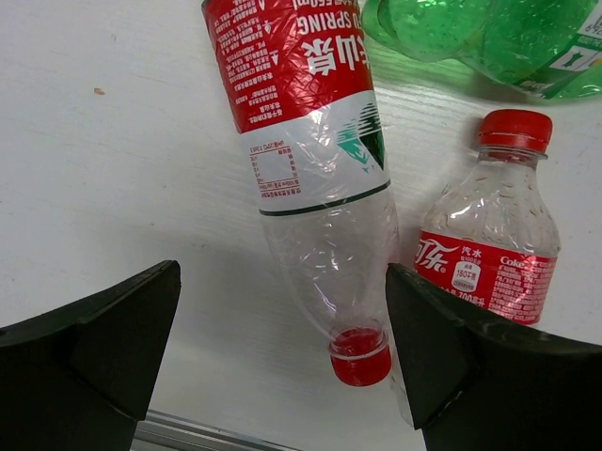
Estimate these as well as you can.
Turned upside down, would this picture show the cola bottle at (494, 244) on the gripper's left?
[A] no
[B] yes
B
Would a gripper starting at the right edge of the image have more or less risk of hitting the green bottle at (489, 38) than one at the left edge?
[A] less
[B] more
B
